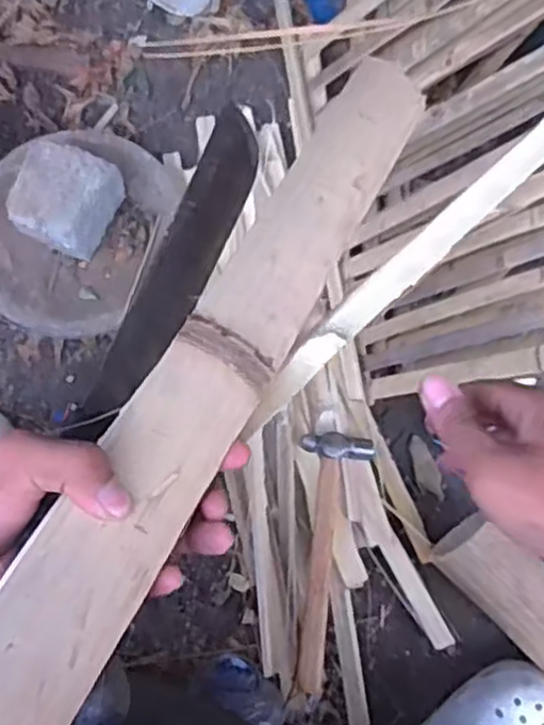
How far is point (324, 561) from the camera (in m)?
0.805
